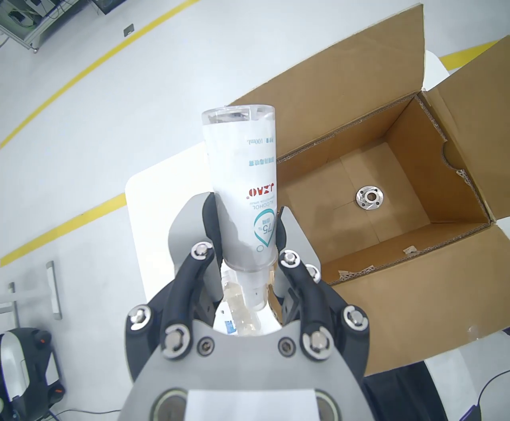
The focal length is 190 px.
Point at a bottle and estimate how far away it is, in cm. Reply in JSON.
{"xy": [239, 167], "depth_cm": 9.7}
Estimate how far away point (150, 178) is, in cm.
61.4
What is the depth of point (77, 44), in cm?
179.3
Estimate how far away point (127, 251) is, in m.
1.320
